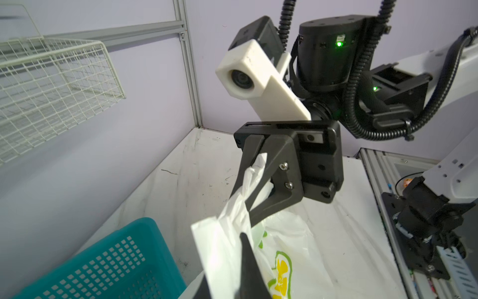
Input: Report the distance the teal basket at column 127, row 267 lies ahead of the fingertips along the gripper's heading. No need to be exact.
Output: roughly 0.15m
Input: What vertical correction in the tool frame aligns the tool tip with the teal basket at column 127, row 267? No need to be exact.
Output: 0.28m down
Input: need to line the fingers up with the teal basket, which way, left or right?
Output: left
